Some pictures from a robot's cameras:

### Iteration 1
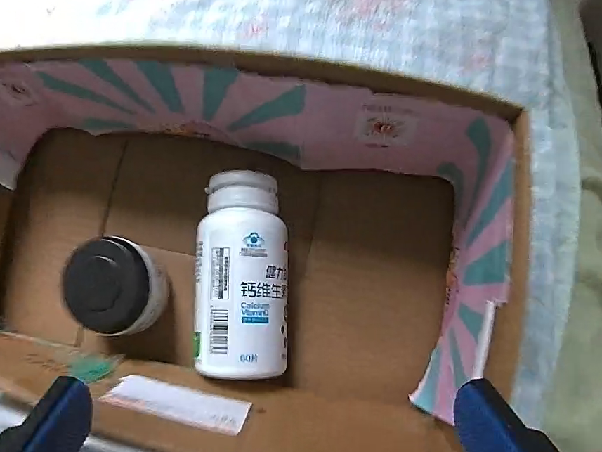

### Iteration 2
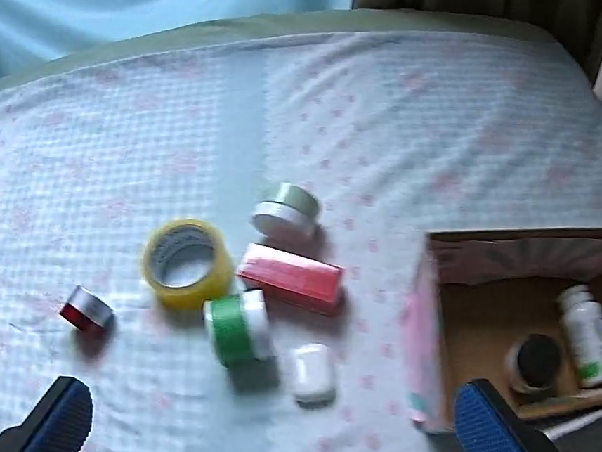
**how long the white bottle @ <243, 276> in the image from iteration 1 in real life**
11.7 centimeters.

